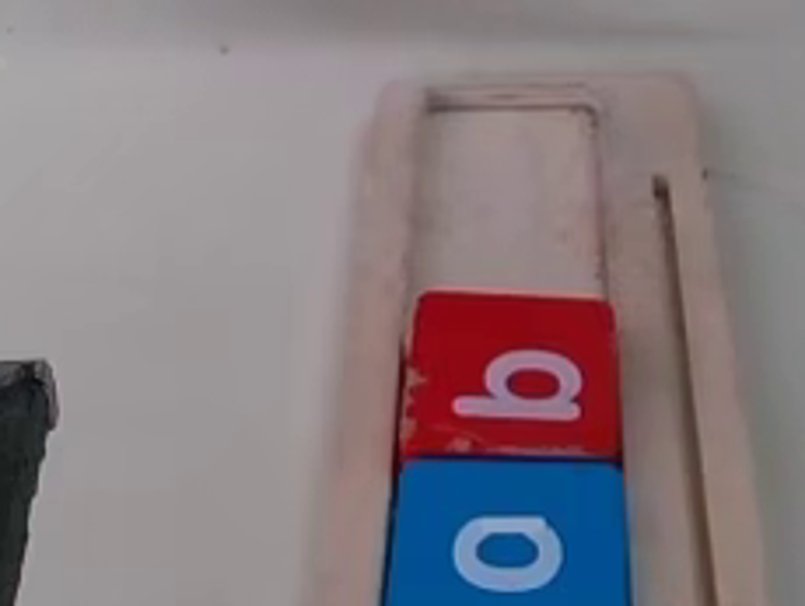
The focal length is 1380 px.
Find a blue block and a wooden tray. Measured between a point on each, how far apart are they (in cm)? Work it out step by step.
Blue block: at (512, 562), depth ≈ 18.4 cm
Wooden tray: at (495, 183), depth ≈ 24.9 cm
Gap across the image ≈ 5.7 cm
Depth gap = 24.9 - 18.4 = 6.5 cm
Straight-line distance = √(gap across the image² + depth gap²) = √(5.7² + 6.5²) = 8.6 cm
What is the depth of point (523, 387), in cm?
20.5
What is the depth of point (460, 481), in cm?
19.4
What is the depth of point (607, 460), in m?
0.20
